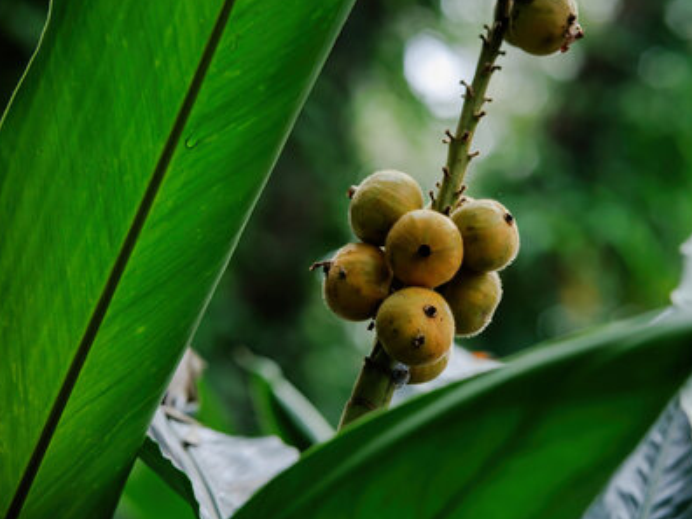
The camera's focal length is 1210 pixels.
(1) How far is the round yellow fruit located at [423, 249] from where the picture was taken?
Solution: 31.2 cm
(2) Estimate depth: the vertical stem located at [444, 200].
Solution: 32.6 cm
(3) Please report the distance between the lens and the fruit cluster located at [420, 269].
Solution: 31.7 cm
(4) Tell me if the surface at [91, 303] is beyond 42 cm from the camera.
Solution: No
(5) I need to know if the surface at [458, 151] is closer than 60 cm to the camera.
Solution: Yes
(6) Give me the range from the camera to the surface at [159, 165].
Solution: 31.4 cm
